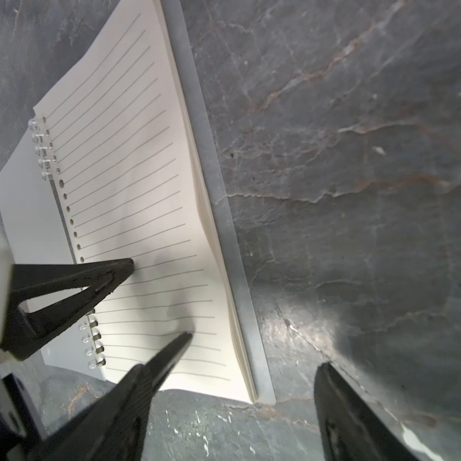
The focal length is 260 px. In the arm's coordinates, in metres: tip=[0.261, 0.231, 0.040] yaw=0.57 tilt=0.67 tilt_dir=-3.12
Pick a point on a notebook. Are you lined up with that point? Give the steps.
Notebook: pixel (241, 287)
Where the gripper would land if lowered vertically: (273, 336)
Error right in the picture: about -0.017 m
Error up in the picture: about 0.019 m
Picture right, in the arm's axes = (cos(yaw), sin(yaw)) = (cos(0.57), sin(0.57)) = (0.842, 0.540)
Picture up, in the arm's axes = (-sin(yaw), cos(yaw)) = (-0.540, 0.842)
Move = error right * picture right + error up * picture up = -0.017 * (0.842, 0.540) + 0.019 * (-0.540, 0.842) = (-0.025, 0.007) m
New position = tip + move = (0.261, 0.231) + (-0.025, 0.007) = (0.236, 0.238) m
Length of the move = sqrt((-0.025)^2 + 0.007^2) = 0.026 m
Lined up (within 0.02 m)? 0.026 >= 0.02, so no
